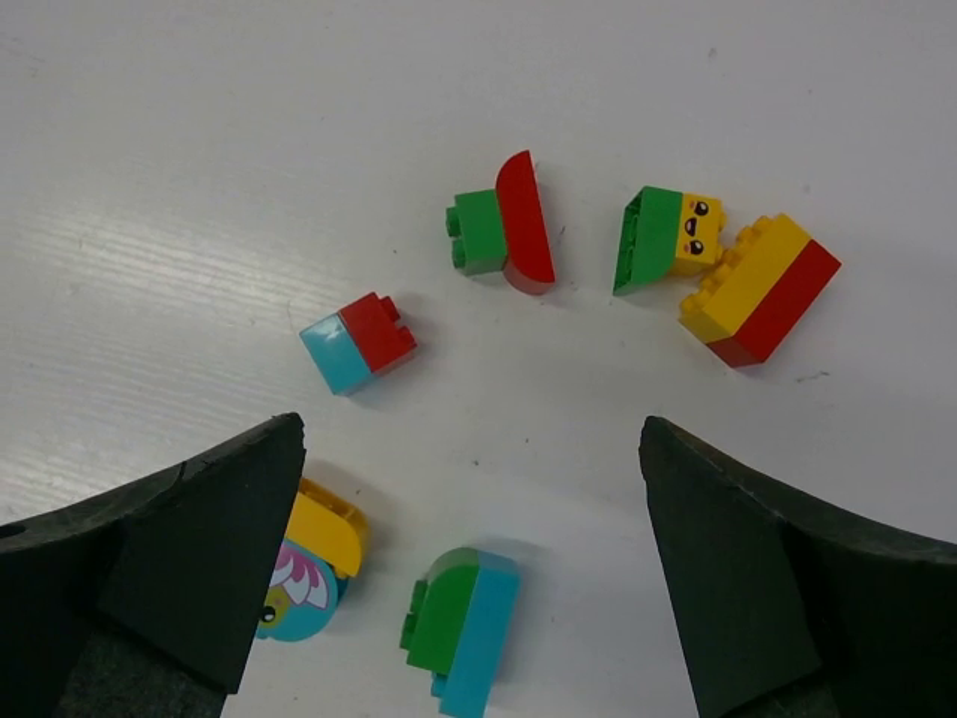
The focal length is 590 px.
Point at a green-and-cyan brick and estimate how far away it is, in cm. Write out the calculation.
Position in the image: (461, 620)
Edges: (405, 617), (505, 644)
Apparent span = √((505 − 405)² + (644 − 617)²) = 104 px
Real span ≈ 4.5 cm
Distance = focal length × real span ÷ apparent span = 590 × 4.5 ÷ 104 = 25.5 cm
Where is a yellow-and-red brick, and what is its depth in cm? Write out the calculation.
Position in the image: (760, 287)
Edges: (710, 348), (806, 233)
Apparent span = √((806 − 710)² + (348 − 233)²) = 150 px
Real span ≈ 7.0 cm
Distance = focal length × real span ÷ apparent span = 590 × 7.0 ÷ 150 = 27.5 cm
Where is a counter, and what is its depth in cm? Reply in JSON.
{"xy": [178, 120], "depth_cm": 29.1}
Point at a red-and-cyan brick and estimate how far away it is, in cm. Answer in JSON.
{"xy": [359, 341], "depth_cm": 25.8}
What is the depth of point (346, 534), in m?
0.25
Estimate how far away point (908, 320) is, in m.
0.31
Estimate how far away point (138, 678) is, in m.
0.08
